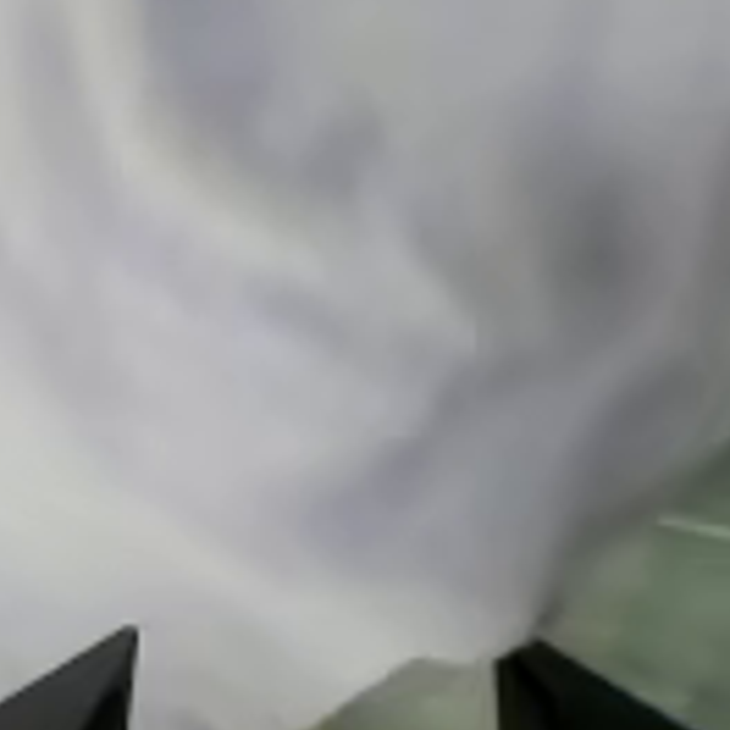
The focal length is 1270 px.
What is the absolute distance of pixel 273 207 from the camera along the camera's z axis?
0.155 meters

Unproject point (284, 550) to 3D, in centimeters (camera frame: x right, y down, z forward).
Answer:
(-1.3, 3.0, 20.1)

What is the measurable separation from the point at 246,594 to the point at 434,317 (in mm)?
81

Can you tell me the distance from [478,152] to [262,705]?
0.453ft

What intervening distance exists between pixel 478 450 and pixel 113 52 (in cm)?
6.7

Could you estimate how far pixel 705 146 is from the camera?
0.409 ft

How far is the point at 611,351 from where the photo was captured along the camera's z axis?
0.476 feet

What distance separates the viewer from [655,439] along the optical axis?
0.493ft

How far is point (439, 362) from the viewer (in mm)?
158

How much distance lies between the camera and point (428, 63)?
133mm

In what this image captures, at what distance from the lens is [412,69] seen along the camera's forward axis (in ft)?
0.439

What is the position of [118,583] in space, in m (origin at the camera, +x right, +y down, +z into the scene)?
(-0.046, 0.041, 0.233)

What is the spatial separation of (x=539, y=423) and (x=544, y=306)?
0.018 meters

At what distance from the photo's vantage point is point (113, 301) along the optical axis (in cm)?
18.0

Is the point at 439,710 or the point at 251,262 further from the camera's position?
the point at 439,710

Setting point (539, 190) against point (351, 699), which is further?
point (351, 699)

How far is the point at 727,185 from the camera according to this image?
126 mm

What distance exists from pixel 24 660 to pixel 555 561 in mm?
148

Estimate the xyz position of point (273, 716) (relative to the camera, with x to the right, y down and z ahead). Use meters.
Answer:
(-0.017, 0.067, 0.239)

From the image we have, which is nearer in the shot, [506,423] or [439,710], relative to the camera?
[506,423]

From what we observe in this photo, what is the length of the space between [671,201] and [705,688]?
0.258 ft
